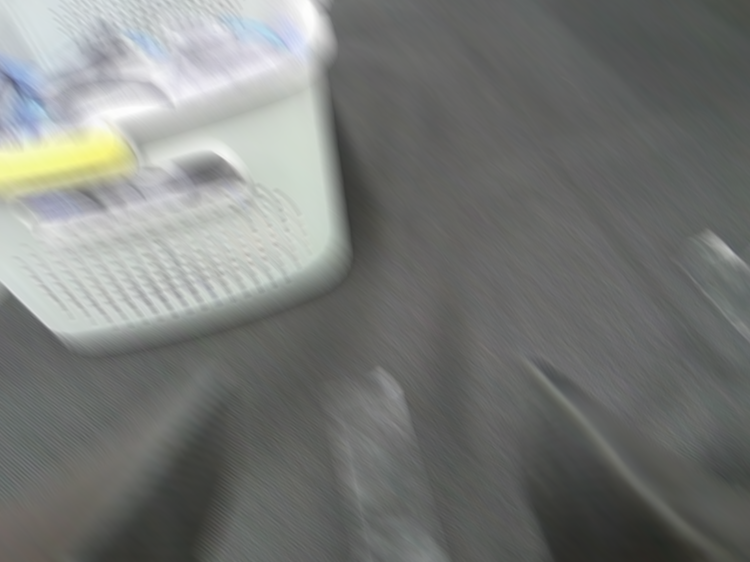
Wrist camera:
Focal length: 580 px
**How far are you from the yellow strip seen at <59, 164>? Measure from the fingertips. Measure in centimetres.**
24.7

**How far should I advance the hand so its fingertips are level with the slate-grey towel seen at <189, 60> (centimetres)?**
36.1

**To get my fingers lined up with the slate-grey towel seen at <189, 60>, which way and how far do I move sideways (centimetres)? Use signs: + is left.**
13.3

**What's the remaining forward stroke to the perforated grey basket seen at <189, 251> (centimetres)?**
25.3

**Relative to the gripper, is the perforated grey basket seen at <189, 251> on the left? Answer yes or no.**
yes

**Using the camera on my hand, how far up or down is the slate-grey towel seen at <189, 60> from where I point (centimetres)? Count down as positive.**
-5.4

